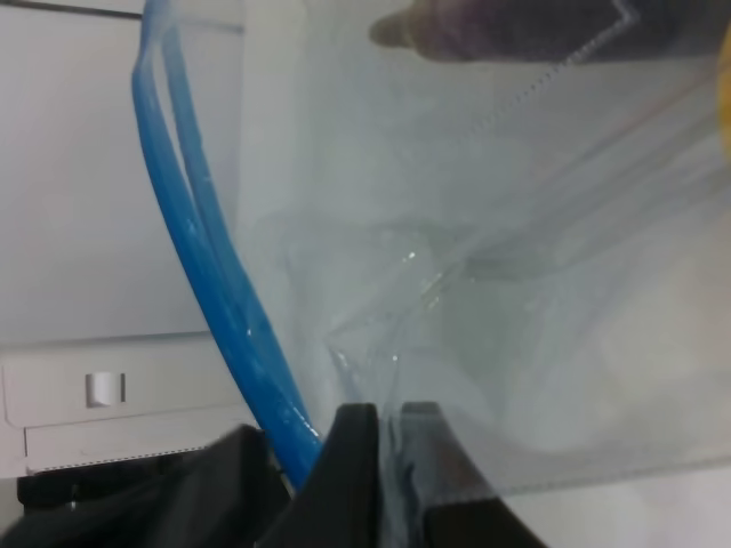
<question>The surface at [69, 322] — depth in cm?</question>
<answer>98.9 centimeters</answer>
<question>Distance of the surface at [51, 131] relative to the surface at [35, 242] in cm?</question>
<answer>16.4 centimeters</answer>
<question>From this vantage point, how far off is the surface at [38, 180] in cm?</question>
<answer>83.0 centimeters</answer>
